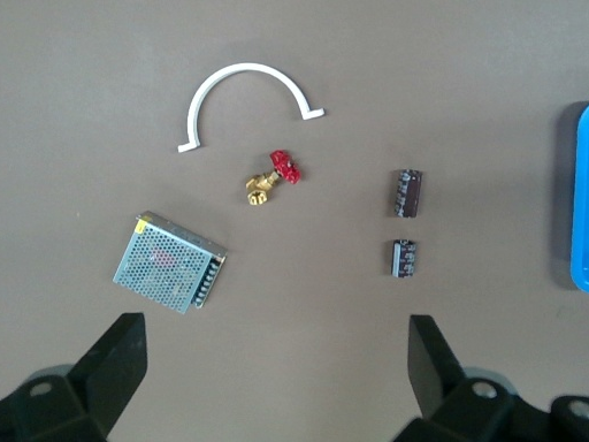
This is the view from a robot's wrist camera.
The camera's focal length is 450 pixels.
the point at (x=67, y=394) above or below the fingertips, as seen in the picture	Below.
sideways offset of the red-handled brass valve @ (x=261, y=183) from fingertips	4.8 cm to the left.
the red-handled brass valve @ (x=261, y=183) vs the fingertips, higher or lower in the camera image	Higher.
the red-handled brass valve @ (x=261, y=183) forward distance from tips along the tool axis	43.1 cm.
